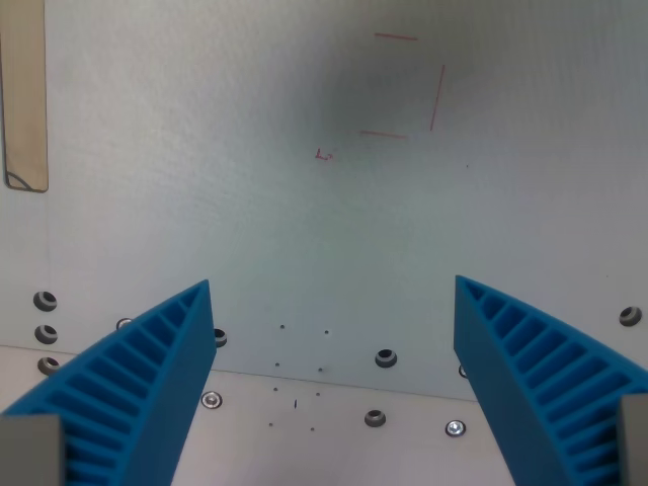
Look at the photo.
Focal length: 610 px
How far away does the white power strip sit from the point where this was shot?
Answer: I don't see any white power strip in this image.
At which pixel can you see the tan strip, and how far away, in cm?
Answer: (24,96), 42.4 cm
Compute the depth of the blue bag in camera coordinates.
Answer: This photo doesn't show any blue bag.
what depth is the surface at (287,251) at
Answer: Approximately 47.0 cm.
Where in the image do you see a small red scribble, and how far from the camera (in cm)?
Answer: (324,155), 44.1 cm
